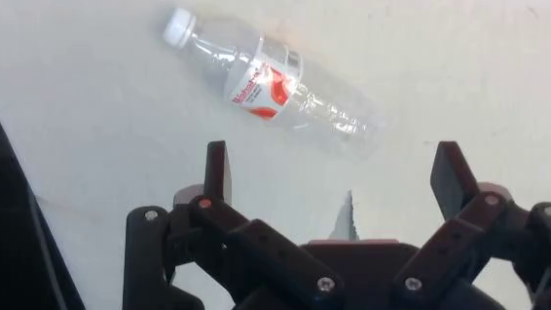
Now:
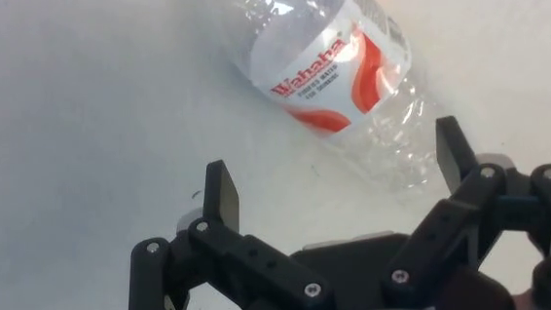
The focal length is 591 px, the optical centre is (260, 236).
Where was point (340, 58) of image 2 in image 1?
[260, 81]
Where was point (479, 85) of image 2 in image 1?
[366, 76]
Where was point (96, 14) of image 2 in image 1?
[146, 73]
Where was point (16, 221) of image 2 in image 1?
[122, 193]
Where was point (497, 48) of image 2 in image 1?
[369, 54]
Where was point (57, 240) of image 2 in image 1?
[147, 202]
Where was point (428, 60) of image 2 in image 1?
[331, 67]
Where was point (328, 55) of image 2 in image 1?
[253, 80]
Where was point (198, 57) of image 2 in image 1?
[202, 86]
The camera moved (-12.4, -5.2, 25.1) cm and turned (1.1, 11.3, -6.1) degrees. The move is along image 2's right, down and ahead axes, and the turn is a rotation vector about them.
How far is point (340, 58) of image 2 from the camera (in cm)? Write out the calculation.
Same point in image 1: (260, 81)
Lens distortion: small
Corrected for the turn = (260, 81) rotated by (-1.1, -11.3, 6.1) degrees = (159, 85)
Parallax in x = 159 − 340 = -181 px
Pixels from centre = 159 − 260 = -101 px
Depth = (focal length × move right − pixels from centre × move ahead) ÷ parallax = (591 × (-12.4) − (-101) × 25.1) ÷ (-181) = (-7328.4 − (-2535.1)) ÷ (-181) = -4793.3 ÷ (-181) = 26.5 cm
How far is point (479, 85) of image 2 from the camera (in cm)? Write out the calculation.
Same point in image 1: (366, 76)
Lens distortion: small
Corrected for the turn = (366, 76) rotated by (-1.1, -11.3, 6.1) degrees = (264, 97)
Parallax in x = 264 − 479 = -215 px
Pixels from centre = 264 − 260 = 4 px
Depth = (focal length × move right − pixels from centre × move ahead) ÷ parallax = (591 × (-12.4) − 4 × 25.1) ÷ (-215) = (-7328.4 − 100.4) ÷ (-215) = -7428.8 ÷ (-215) = 34.6 cm
